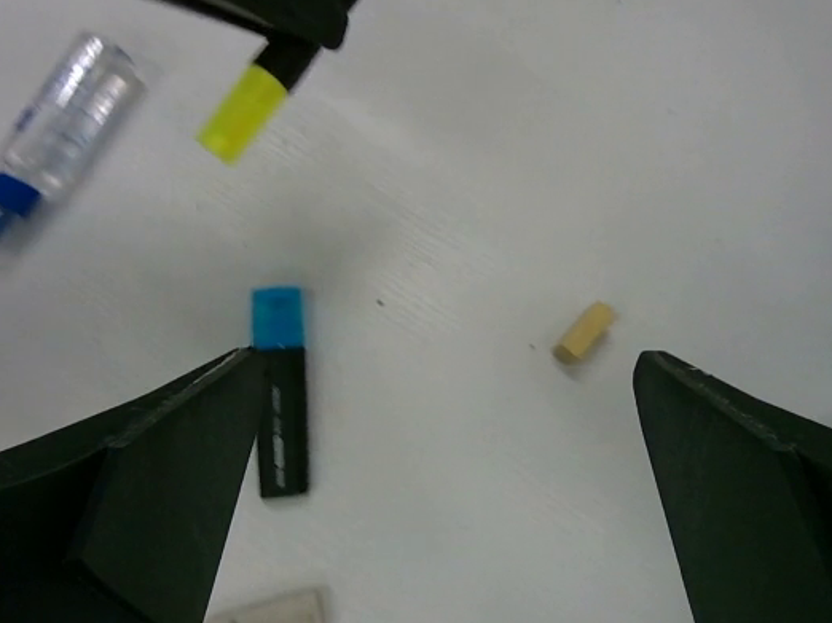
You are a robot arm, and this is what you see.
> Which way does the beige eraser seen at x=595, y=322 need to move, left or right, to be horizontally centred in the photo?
left
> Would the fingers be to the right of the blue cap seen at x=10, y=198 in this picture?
yes
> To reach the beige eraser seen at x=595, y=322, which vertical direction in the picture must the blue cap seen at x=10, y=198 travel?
down
